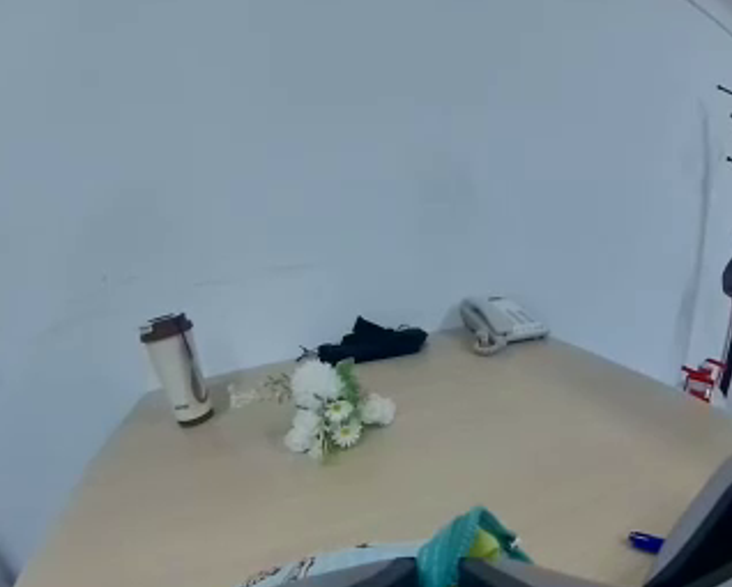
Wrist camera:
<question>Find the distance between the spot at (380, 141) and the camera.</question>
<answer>867 mm</answer>
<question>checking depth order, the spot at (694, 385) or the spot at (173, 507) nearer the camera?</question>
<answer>the spot at (173, 507)</answer>
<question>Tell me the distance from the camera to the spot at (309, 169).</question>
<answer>842 mm</answer>
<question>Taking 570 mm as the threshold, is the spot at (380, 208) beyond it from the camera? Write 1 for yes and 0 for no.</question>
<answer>1</answer>
